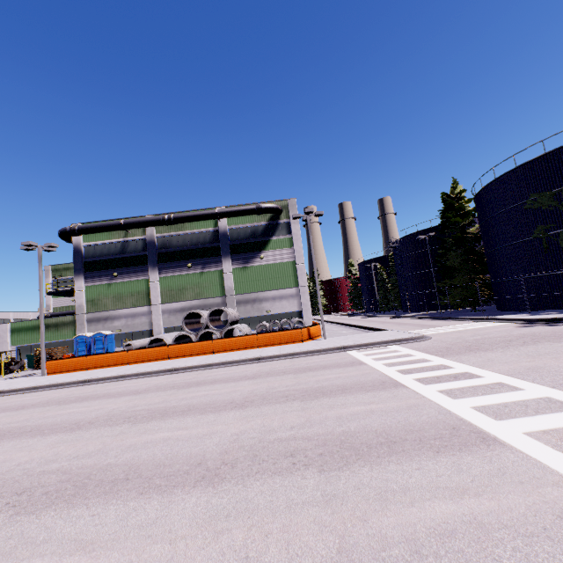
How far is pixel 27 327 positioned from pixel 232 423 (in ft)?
113

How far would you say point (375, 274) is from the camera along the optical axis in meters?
63.8

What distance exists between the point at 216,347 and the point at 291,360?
295 inches

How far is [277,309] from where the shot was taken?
100ft

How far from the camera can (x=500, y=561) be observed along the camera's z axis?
9.05ft

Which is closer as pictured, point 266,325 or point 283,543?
point 283,543

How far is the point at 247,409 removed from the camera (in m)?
8.27

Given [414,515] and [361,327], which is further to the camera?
[361,327]

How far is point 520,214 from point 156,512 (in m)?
31.0

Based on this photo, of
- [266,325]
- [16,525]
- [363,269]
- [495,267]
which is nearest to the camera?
[16,525]

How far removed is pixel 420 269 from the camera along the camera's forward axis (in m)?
43.0

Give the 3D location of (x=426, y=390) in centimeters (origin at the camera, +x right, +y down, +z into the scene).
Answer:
(410, 308, 798)

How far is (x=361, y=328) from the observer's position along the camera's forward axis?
30.0m

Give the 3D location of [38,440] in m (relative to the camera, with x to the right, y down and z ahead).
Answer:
(-6.82, 4.45, 7.89)

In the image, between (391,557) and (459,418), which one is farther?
(459,418)

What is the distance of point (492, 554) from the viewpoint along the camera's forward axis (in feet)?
9.33

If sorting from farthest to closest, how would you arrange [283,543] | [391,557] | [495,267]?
[495,267], [283,543], [391,557]

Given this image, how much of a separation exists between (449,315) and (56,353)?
42604 millimetres

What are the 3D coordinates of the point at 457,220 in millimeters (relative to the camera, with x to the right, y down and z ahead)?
(21186, -7344, 33812)

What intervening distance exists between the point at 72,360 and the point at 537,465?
83.7 feet

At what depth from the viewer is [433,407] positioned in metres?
6.69

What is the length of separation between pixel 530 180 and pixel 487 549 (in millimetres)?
29135

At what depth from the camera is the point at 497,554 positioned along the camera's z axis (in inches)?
112
